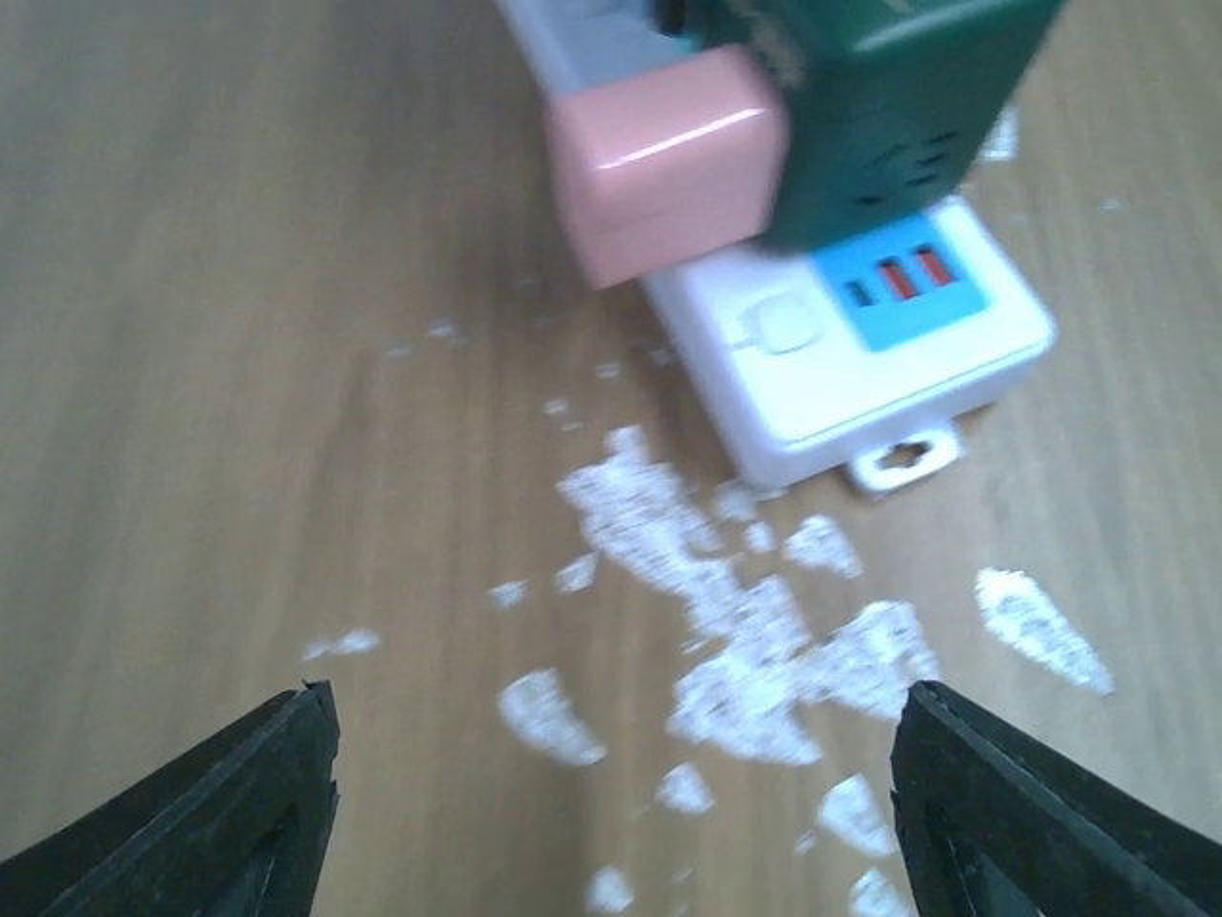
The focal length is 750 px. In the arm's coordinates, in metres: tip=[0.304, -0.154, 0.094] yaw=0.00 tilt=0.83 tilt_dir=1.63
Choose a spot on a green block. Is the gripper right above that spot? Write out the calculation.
Green block: pixel (898, 86)
Where the gripper would land: (637, 751)
Error right in the picture ≈ 0.055 m
Error up in the picture ≈ 0.115 m
Picture right, in the arm's axes = (cos(yaw), sin(yaw)) = (cos(0.00), sin(0.00)) = (1.000, 0.000)
Picture up, in the arm's axes = (-sin(yaw), cos(yaw)) = (0.000, 1.000)
Move = error right × picture right + error up × picture up = 0.055 × (1.000, 0.000) + 0.115 × (0.000, 1.000) = (0.055, 0.115) m
Goal = tip + move = (0.304, -0.154) + (0.055, 0.115) = (0.359, -0.039) m
Length of the move = √(0.055² + 0.115²) = 0.127 m
Lined up (within 0.02 m)? 0.127 ≥ 0.02, so no
